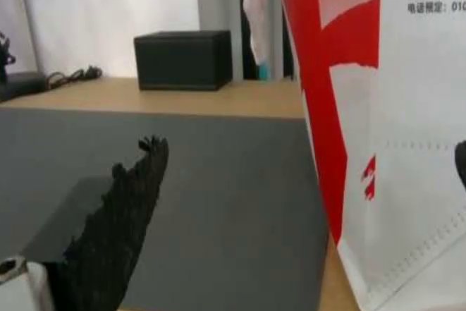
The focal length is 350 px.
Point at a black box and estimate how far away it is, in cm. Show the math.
Location: (174, 60)
Edge pixels: (136, 62), (231, 60)
Size in pixels = sqrt((231 - 136)^2 + (62 - 60)^2) = 95 px
Actual size ≈ 22.2 cm
Depth = focal length * actual size / size in pixels = 350 * 22.2 / 95 = 81.8 cm
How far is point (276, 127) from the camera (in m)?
0.608
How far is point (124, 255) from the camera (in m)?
0.093
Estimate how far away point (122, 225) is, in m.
0.092
